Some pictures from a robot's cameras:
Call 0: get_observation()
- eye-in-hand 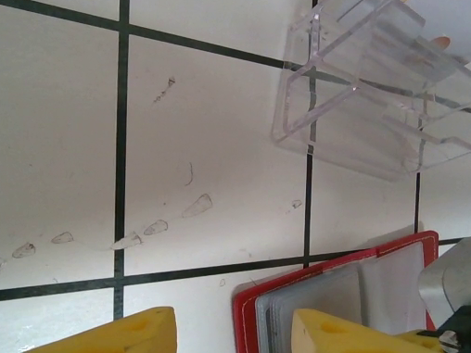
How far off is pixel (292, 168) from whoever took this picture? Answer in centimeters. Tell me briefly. 19.0 cm or so.
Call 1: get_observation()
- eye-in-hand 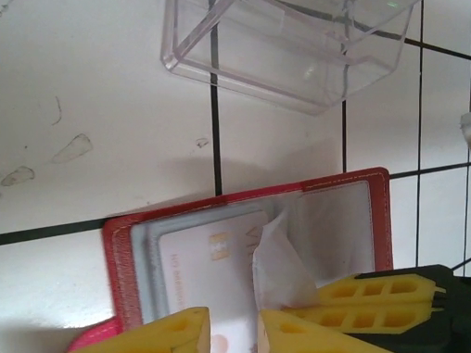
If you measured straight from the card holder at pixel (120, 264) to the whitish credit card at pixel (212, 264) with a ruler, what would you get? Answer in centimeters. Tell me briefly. Looks like 4.0 cm.
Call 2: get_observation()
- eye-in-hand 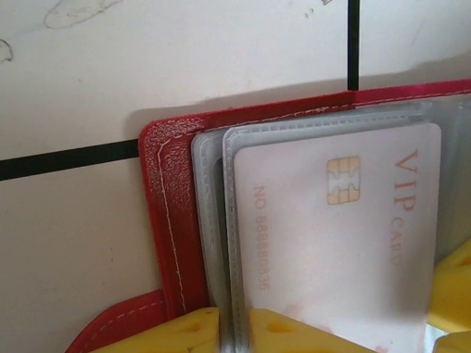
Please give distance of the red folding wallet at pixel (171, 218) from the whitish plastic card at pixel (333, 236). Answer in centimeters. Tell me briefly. approx 4.0 cm
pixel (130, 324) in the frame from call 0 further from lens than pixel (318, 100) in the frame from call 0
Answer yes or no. No.
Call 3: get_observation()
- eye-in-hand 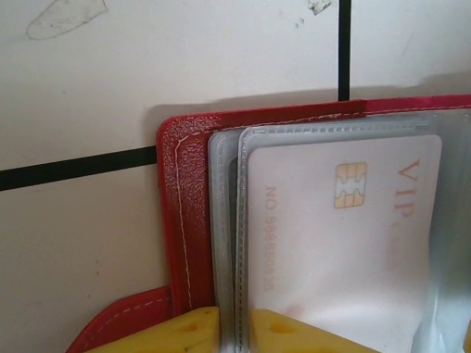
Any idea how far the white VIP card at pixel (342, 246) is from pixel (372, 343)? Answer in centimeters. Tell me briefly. About 3.7 cm, straight-line.
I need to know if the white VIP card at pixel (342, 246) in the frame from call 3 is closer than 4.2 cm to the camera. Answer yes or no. No.
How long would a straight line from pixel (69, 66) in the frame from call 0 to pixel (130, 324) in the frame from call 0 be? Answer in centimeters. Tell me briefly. Looks like 9.9 cm.
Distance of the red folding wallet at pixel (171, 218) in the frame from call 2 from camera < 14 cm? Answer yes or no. Yes.
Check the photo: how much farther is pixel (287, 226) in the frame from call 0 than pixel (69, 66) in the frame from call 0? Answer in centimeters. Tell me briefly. 5.5 cm.
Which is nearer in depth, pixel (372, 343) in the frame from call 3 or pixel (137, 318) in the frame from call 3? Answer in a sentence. It's pixel (137, 318) in the frame from call 3.
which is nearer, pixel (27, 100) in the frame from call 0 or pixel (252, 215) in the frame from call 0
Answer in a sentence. It looks like pixel (27, 100) in the frame from call 0 is nearer.
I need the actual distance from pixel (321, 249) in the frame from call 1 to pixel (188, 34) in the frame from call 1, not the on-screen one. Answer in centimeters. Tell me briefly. Roughly 13.6 cm.
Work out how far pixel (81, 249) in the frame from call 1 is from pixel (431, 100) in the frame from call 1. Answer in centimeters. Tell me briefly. Looks like 29.2 cm.
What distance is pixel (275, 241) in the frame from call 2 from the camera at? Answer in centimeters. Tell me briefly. About 8.7 cm.
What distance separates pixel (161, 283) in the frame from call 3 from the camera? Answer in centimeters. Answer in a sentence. I'd estimate 8.9 cm.
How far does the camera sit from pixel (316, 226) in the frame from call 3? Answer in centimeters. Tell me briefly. 9.0 cm.
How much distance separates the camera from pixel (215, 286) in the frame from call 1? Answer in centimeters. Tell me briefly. 16.3 cm from the camera.
